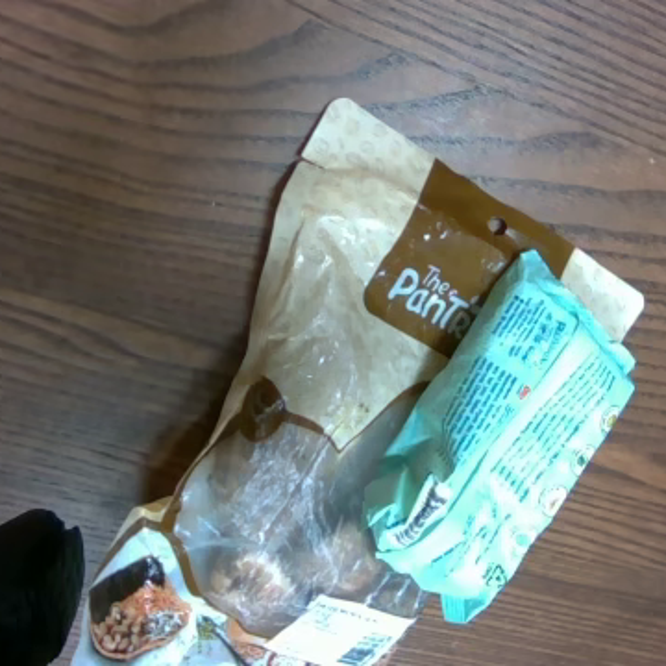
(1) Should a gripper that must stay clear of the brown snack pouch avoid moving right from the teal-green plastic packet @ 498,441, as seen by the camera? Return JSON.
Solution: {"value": "no"}
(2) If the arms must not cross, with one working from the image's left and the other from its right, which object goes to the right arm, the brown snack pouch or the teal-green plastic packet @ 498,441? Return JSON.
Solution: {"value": "the teal-green plastic packet"}
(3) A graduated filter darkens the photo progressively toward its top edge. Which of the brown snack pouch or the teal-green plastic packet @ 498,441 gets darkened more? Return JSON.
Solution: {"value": "the brown snack pouch"}
